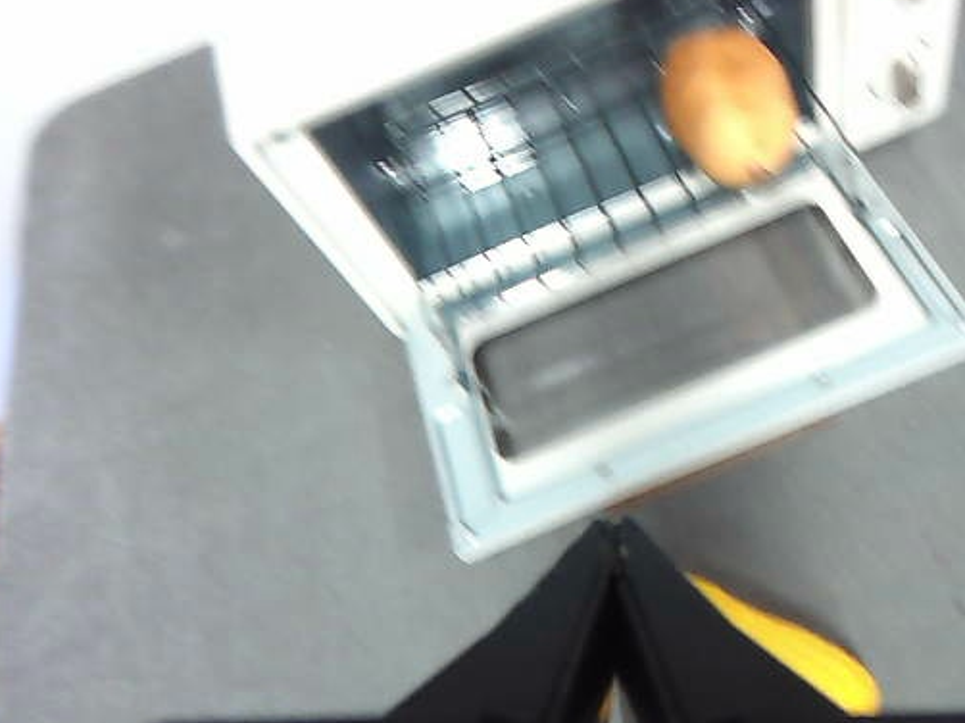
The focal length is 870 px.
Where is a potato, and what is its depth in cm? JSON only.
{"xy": [727, 95], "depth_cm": 44.9}
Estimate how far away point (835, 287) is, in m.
0.526
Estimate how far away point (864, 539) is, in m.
0.452
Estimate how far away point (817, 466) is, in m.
0.476
